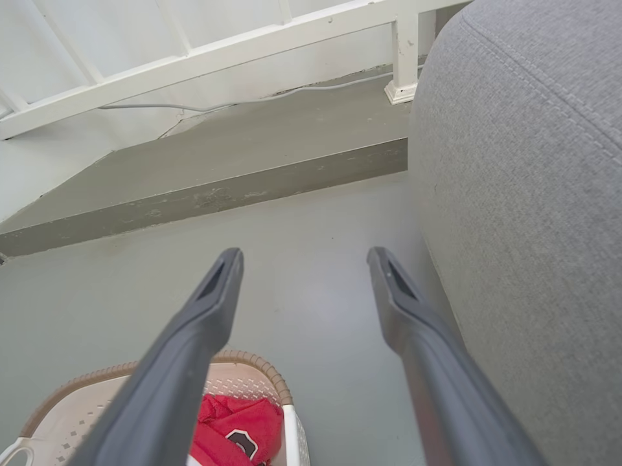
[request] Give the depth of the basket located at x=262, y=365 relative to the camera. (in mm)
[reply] Somewhere near 277 mm.
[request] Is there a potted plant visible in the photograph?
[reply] No, there is no potted plant in view.
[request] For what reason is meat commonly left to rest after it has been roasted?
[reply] Resting allows the meat to retain more of its juices when it is carved.
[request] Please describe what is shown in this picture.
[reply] Two dark gripper fingers extend over a grey floor, with a light-coloured basket holding red fabric at the lower left, a grey upholstered piece on the right, and a white railing above a raised ledge in the background.
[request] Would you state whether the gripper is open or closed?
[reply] It is open.
